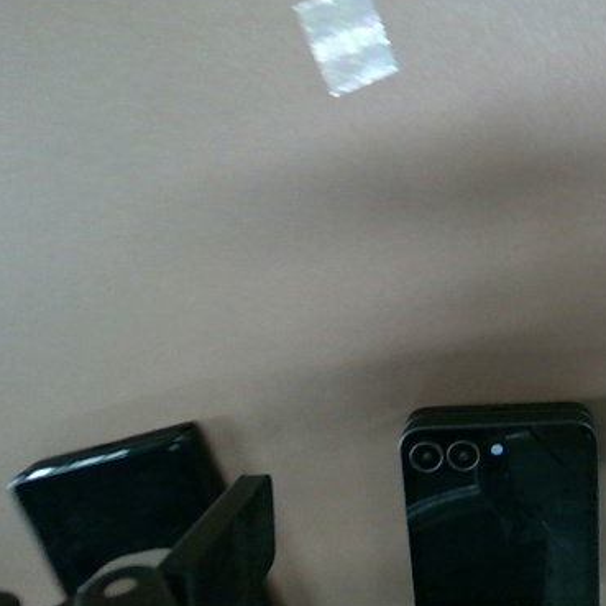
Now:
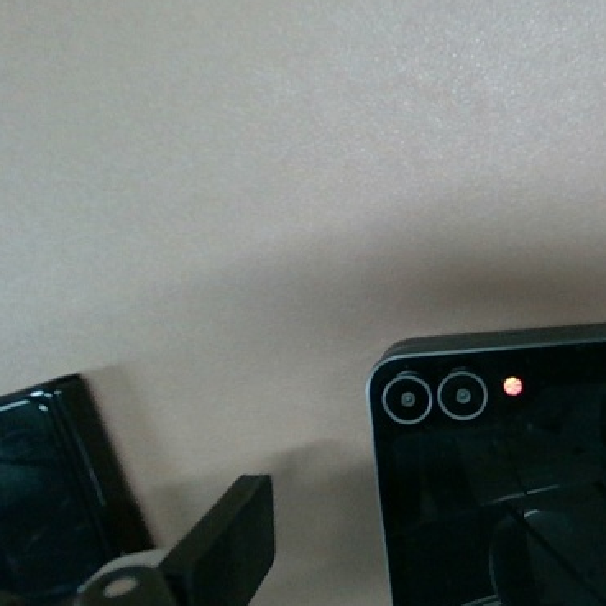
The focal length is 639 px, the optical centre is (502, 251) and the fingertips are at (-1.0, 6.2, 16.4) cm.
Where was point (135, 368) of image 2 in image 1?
[232, 419]
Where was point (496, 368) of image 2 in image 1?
[485, 438]
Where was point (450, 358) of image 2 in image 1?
[454, 431]
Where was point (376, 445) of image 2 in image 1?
[405, 486]
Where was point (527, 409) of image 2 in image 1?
[507, 465]
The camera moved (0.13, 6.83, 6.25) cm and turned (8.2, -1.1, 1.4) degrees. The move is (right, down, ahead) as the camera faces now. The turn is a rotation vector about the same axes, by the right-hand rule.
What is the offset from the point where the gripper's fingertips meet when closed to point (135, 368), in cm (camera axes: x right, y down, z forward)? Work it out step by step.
Same point in image 1: (232, 419)
Lens distortion: small
Corrected for the turn = (232, 419) rotated by (-8.2, 1.1, -1.4) degrees = (239, 526)
Shift in y = 526 − 368 = 158 px
Pixels from centre = 526 − 251 = 275 px
Depth = (focal length × move down − pixels from centre × move ahead) ÷ shift = (639 × 6.83 − 275 × 6.25) ÷ 158 = (4364.37 − 1718.75) ÷ 158 = 2645.62 ÷ 158 = 16.7 cm
Right of the camera = (x − centre x) × depth ÷ focal length = (135 − 502) × 16.7 ÷ 639 = -9.6 cm
Down from the camera = (y − centre y) × depth ÷ focal length = (368 − 251) × 16.7 ÷ 639 = 3.1 cm
From the fingertips = (right, down, depth) − fingertips = (-9.6, 3.1, 16.7) − (-1.0, 6.2, 16.4) = (-8.6, -3.1, 0.3) cm
Is that point where the fingertips would close? no
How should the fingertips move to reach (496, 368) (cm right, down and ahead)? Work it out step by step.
Same point in image 1: (485, 438)
Lens distortion: small
Corrected for the turn = (485, 438) rotated by (-8.2, 1.1, -1.4) degrees = (503, 543)
Shift in y = 543 − 368 = 175 px
Pixels from centre = 543 − 251 = 292 px
Depth = (focal length × move down − pixels from centre × move ahead) ÷ shift = (639 × 6.83 − 292 × 6.25) ÷ 175 = (4364.37 − 1825) ÷ 175 = 2539.37 ÷ 175 = 14.5 cm
Right of the camera = (x − centre x) × depth ÷ focal length = (496 − 502) × 14.5 ÷ 639 = -0.1 cm
Down from the camera = (y − centre y) × depth ÷ focal length = (368 − 251) × 14.5 ÷ 639 = 2.7 cm
From the fingertips = (right, down, depth) − fingertips = (-0.1, 2.7, 14.5) − (-1.0, 6.2, 16.4) = (0.9, -3.5, -1.9) cm
Is that point where the fingertips would close? no
